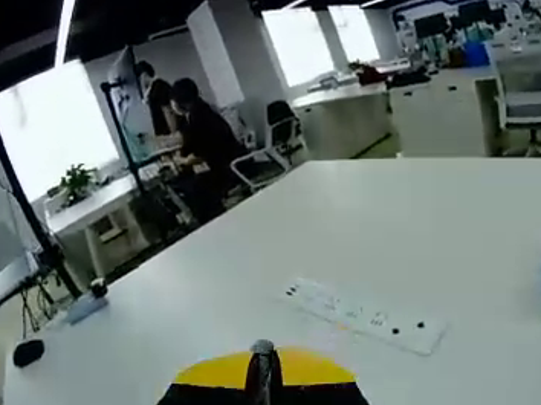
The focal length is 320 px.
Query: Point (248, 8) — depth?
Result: I'd estimate 4.18 metres.
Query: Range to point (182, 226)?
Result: That's 2.57 metres.
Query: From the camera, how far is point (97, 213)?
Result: Its depth is about 2.03 metres.
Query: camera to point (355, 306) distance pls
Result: Point (355, 306) sits about 0.44 metres away.
